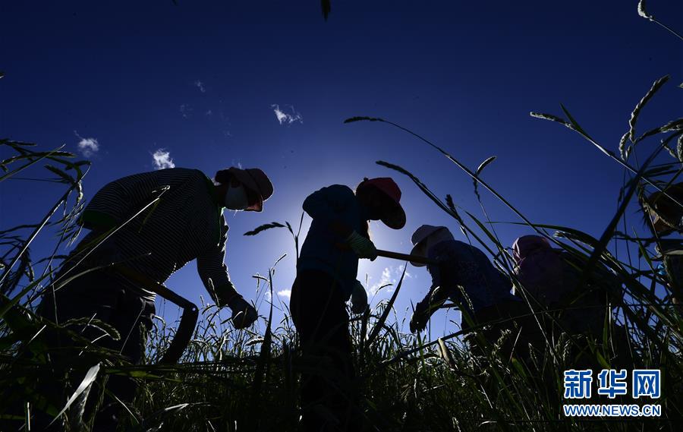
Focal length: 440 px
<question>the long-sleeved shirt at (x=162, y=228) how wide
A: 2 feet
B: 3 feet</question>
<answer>A</answer>
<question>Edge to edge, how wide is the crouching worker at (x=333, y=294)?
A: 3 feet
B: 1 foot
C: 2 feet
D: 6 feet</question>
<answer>B</answer>
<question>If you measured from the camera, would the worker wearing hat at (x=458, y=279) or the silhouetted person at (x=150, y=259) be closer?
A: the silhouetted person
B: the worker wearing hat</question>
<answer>A</answer>
